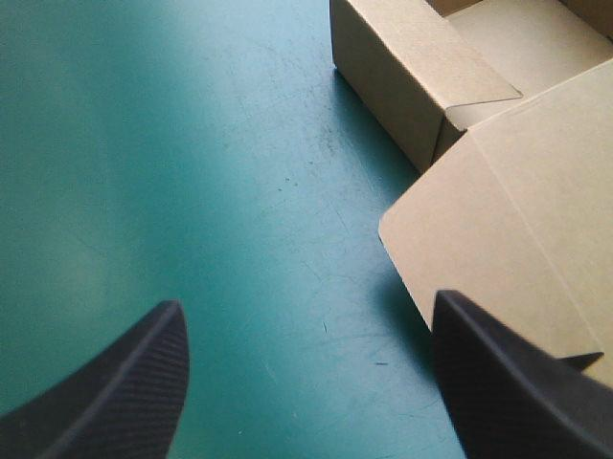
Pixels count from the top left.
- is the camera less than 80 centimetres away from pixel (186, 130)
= Yes
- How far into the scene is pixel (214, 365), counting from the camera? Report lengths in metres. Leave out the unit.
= 0.383
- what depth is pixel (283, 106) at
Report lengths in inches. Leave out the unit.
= 20.0
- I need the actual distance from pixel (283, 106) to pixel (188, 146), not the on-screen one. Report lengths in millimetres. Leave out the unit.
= 110
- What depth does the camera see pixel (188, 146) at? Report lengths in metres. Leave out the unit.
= 0.493
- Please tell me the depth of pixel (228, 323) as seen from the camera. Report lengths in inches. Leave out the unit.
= 15.7
